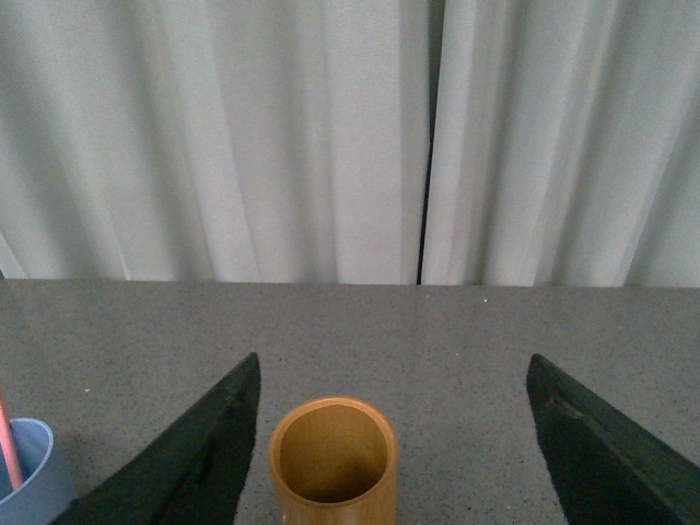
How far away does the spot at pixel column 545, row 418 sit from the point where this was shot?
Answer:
0.094 metres
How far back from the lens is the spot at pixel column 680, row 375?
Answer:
0.494 metres
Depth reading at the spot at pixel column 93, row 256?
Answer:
0.736 metres
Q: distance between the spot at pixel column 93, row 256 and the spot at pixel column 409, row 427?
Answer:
0.606 metres
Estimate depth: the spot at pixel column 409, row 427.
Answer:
0.440 metres
